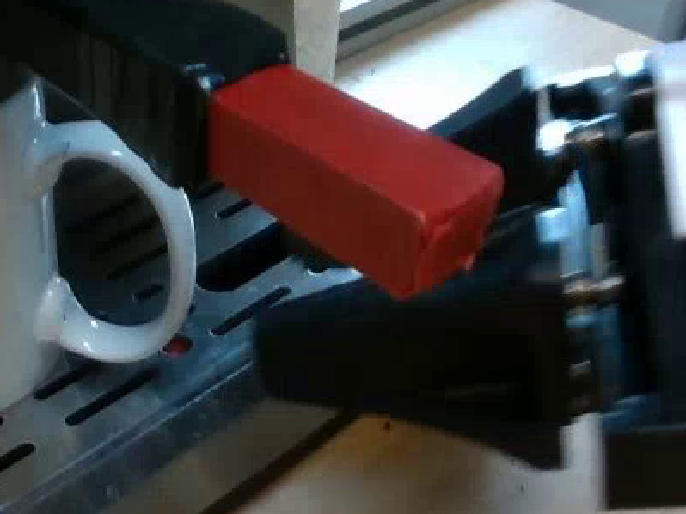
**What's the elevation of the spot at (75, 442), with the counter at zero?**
55 mm

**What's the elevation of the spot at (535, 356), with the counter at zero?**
134 mm

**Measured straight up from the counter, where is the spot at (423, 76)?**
0 mm

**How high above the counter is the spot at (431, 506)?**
0 mm

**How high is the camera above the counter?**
275 mm

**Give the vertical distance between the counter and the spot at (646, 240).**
158 mm

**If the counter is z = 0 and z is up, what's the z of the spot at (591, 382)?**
136 mm

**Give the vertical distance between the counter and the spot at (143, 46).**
198 mm

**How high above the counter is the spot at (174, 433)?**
52 mm

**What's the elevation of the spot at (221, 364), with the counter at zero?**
55 mm

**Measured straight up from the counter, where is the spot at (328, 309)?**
125 mm

